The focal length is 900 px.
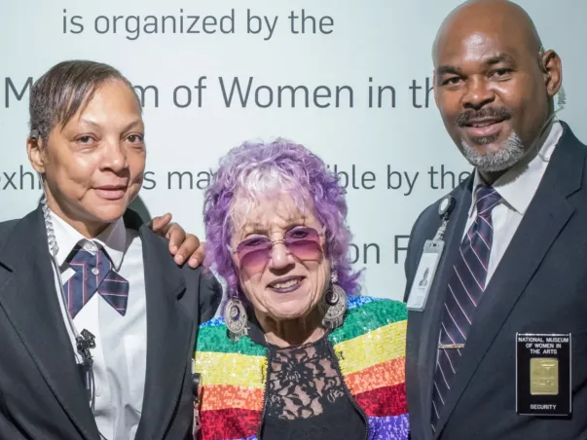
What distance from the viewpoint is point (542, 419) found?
89.5 inches

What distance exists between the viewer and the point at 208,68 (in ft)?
10.6

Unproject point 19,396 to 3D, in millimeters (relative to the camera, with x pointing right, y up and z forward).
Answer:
(-724, -468, 2318)

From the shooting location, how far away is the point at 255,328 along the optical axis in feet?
8.22

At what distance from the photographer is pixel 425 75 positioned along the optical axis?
3.30 meters

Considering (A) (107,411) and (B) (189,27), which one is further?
(B) (189,27)

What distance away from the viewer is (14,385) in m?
2.32

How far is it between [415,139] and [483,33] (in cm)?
83

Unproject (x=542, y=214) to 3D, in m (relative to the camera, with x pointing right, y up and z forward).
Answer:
(0.63, 0.01, 2.34)

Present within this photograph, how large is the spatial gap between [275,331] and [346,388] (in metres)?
0.28

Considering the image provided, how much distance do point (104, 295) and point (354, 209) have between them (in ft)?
3.59

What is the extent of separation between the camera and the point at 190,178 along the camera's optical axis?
126 inches

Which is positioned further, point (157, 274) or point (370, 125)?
point (370, 125)

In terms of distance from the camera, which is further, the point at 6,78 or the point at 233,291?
the point at 6,78

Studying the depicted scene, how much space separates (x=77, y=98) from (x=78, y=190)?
0.84 ft

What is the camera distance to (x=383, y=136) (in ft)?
10.8

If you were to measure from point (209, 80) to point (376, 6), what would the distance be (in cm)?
65

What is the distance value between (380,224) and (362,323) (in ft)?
2.76

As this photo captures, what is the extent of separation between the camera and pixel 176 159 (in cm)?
320

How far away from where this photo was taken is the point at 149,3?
126 inches

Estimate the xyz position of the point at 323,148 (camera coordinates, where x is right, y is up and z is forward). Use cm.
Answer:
(10, 25, 325)
